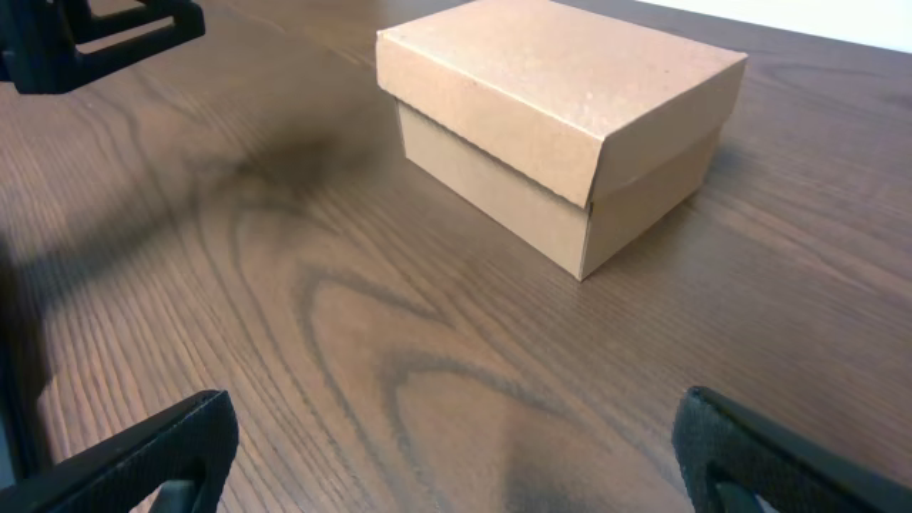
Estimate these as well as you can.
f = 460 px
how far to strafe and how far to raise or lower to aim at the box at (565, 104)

Right by 5.6 centimeters; up by 4.3 centimeters.

